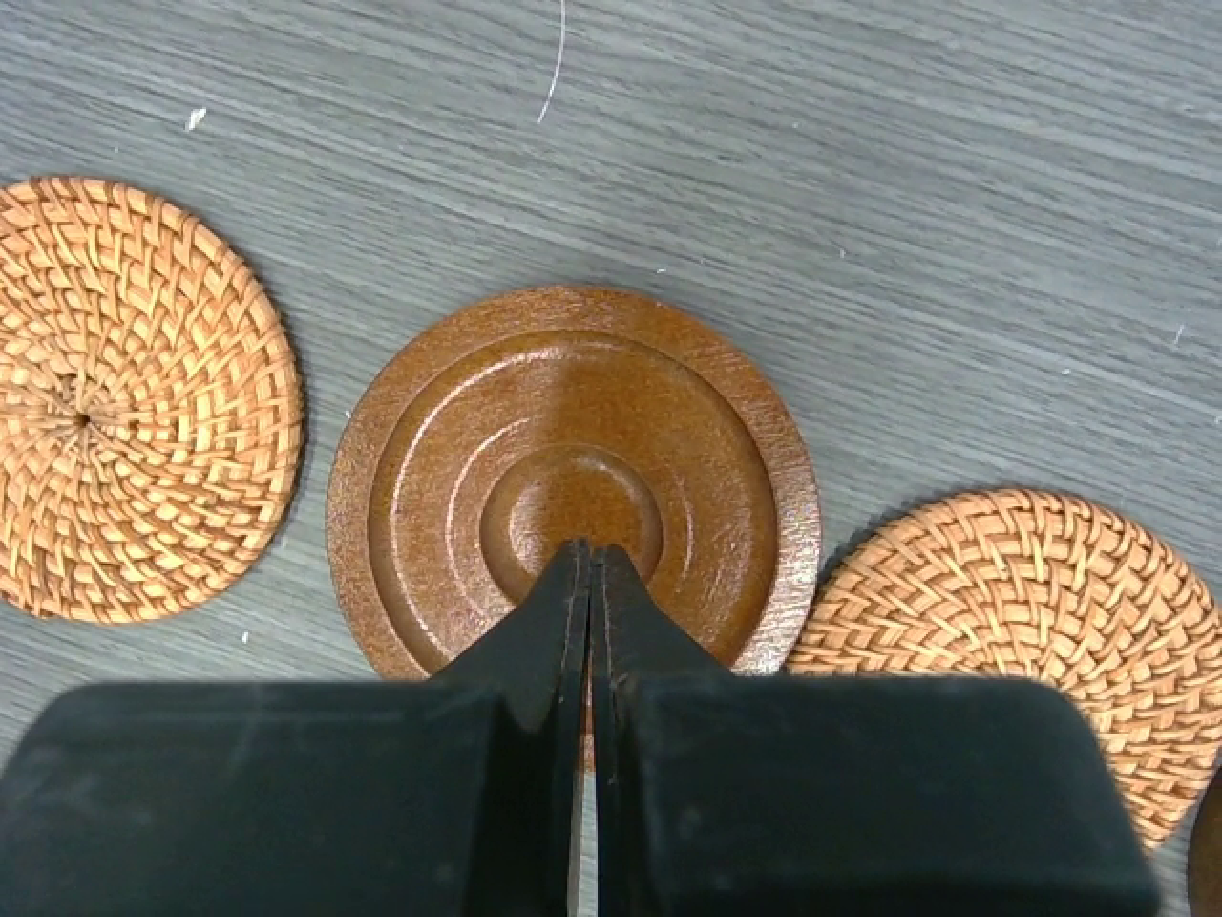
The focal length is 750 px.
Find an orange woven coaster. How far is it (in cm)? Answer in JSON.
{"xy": [149, 400], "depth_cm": 17.4}
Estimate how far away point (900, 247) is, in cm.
16.1
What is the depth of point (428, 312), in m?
0.171
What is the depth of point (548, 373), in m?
0.162
